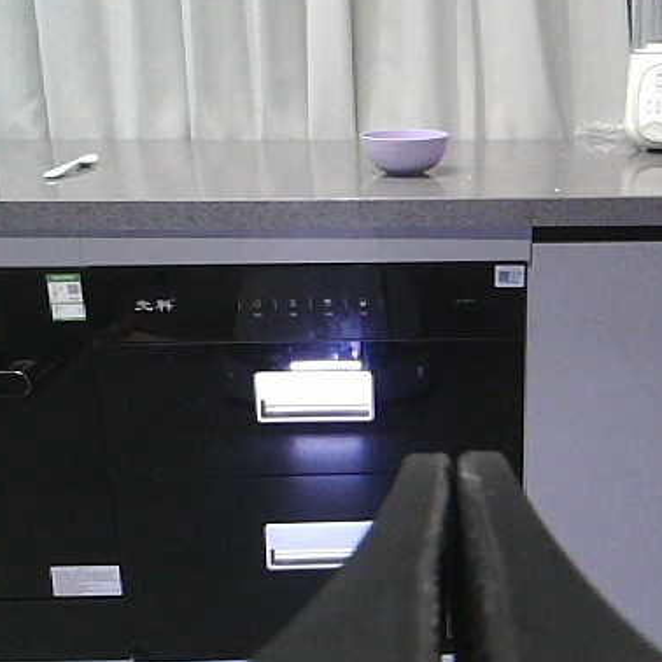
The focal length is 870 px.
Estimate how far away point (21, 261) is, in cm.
114.1
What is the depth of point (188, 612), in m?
1.32
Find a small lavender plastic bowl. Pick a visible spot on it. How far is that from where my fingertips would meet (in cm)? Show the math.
Where the fingertips would meet: at (457, 517), depth ≈ 12.0 cm
Small lavender plastic bowl: at (396, 151), depth ≈ 124.1 cm
Forward = object depth − fingertip depth = 124.1 − 12.0 = 112.1 cm
Right of the fingertips ≈ -8.6 cm
Down from the fingertips ≈ -24.3 cm
Total distance = √(forward² + right² + down²) = √(112.1² + (-8.6)² + (-24.3)²) = 115.0 cm
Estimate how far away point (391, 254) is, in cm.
115.4
